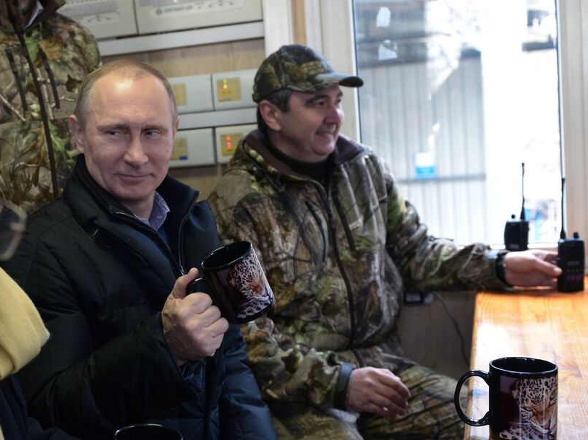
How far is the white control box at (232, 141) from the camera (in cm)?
293.6
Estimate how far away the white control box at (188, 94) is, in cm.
294.9
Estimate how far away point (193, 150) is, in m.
2.971
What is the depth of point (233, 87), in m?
2.912
